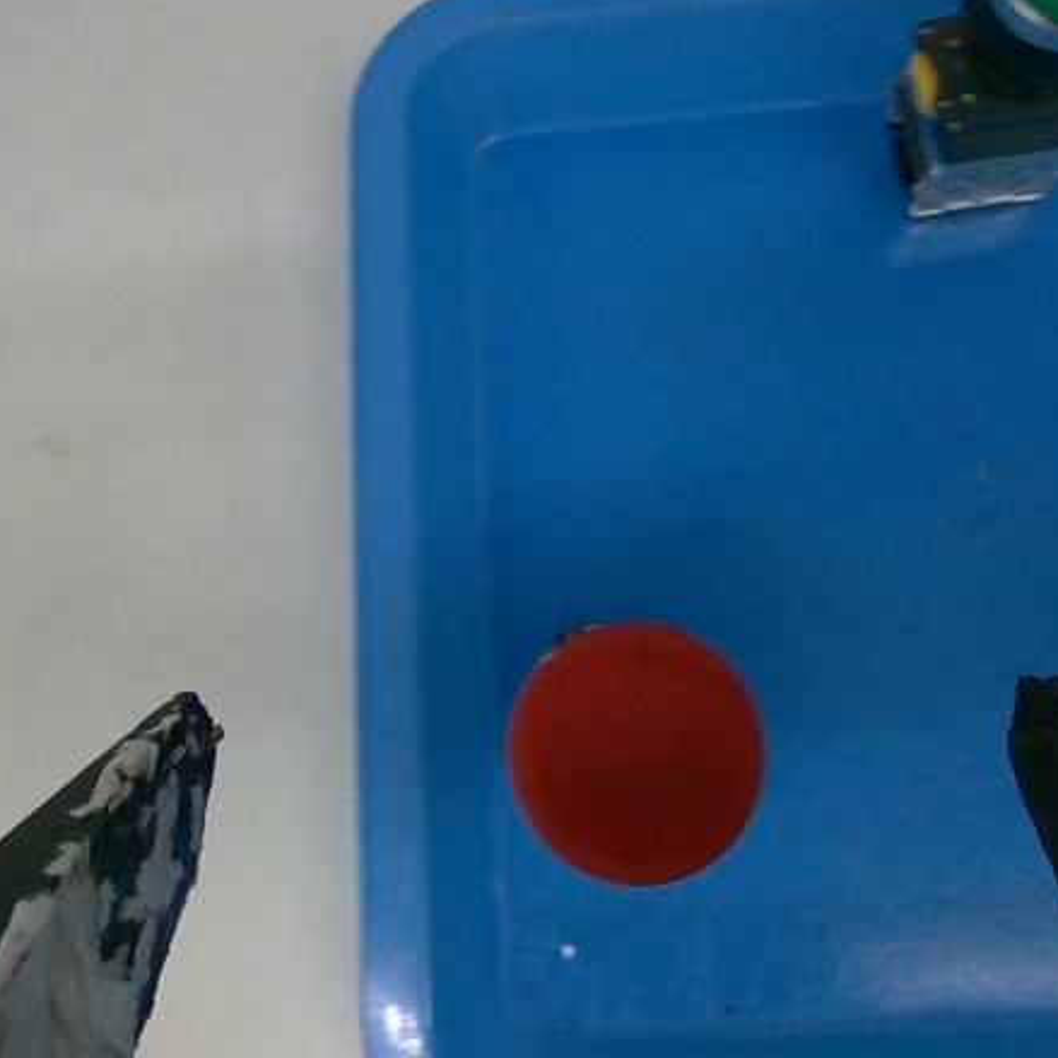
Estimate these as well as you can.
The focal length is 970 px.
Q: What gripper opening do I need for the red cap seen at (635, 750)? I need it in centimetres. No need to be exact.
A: Around 4 centimetres.
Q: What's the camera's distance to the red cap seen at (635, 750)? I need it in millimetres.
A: Around 143 millimetres.
